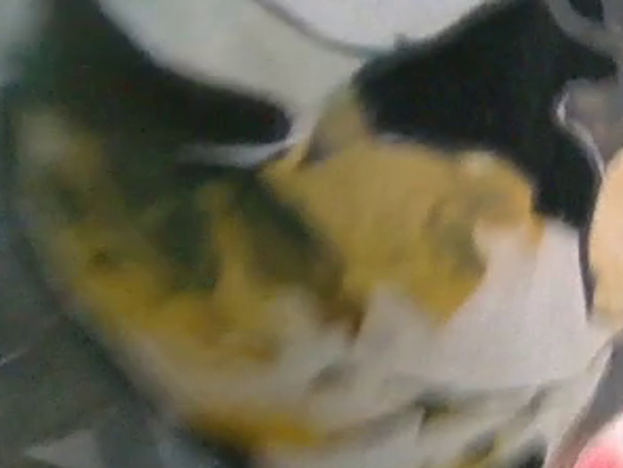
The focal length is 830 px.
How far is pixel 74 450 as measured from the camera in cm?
9.1

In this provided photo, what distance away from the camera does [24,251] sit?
0.082 m

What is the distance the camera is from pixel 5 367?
84 millimetres

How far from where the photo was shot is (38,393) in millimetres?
87

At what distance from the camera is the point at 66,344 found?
0.286ft

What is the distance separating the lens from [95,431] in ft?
0.300
